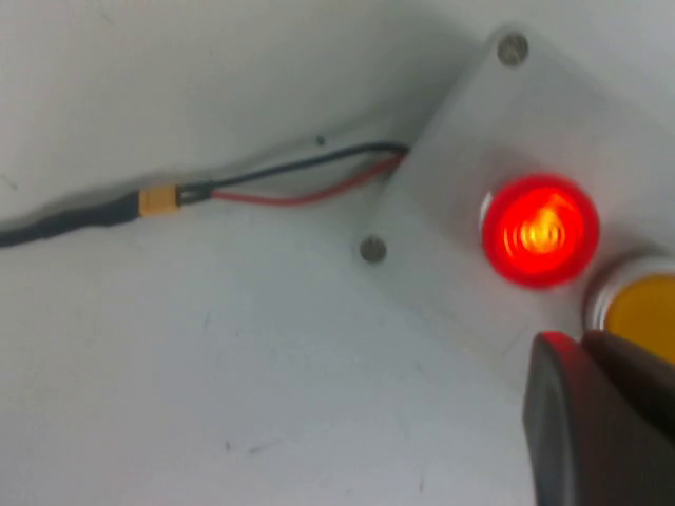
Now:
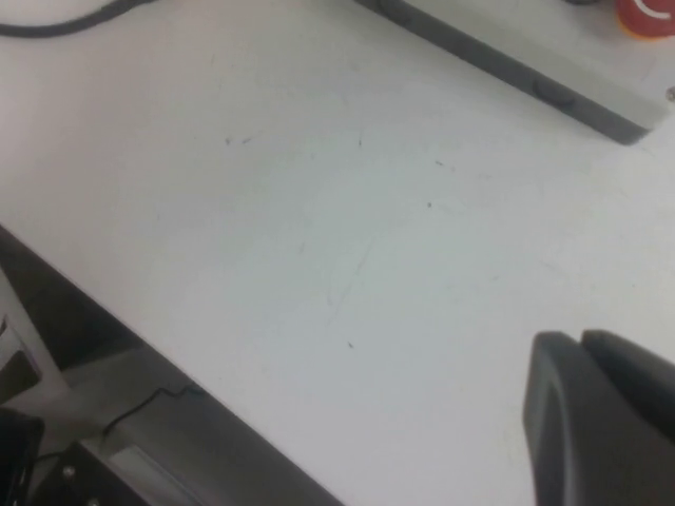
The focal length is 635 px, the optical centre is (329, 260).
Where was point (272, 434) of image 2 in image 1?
out of view
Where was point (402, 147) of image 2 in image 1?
[485, 489]
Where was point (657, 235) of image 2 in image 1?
out of view
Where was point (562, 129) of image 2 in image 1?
out of view
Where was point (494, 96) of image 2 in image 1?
hidden
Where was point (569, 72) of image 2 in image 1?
out of view
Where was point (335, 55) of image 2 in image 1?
[397, 341]
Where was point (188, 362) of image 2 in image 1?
out of view
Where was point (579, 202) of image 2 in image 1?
out of view
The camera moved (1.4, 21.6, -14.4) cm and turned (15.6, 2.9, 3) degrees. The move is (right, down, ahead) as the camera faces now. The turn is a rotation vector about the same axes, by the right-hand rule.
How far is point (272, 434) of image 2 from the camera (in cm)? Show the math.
In image 1: out of view, so can't triangulate
Estimated depth ≈ 36.2 cm
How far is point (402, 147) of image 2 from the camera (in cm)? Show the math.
In image 1: (485, 489)
Lens distortion: small
With the camera's turn undone = (485, 489) rotated by (-15.6, -2.9, -3) degrees = (490, 697)
Parallax in y = 697 - 147 = 550 px
Pixels from centre = 697 - 260 = 437 px
Depth = (focal length × move down - pixels from centre × move ahead) / parallax = (635 × 21.6 - 437 × (-14.4)) / 550 = (13716 - (-6292.8)) / 550 = 20008.8 / 550 = 36.4 cm
